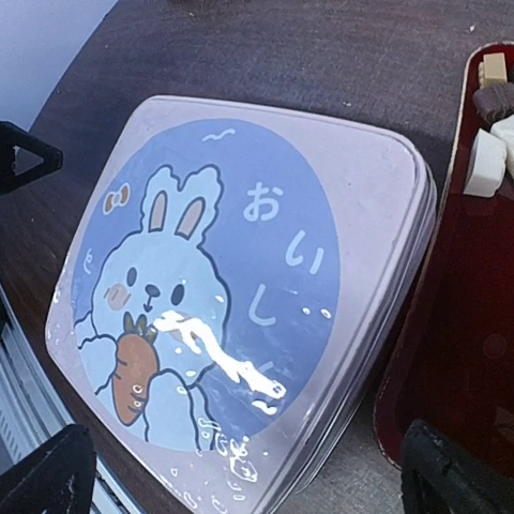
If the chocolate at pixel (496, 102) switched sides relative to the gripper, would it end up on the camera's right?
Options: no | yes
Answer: no
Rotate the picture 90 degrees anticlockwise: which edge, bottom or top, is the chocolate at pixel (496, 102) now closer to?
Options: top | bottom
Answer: top
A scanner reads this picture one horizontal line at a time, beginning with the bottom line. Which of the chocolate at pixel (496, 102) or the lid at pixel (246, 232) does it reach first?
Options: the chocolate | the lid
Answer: the lid
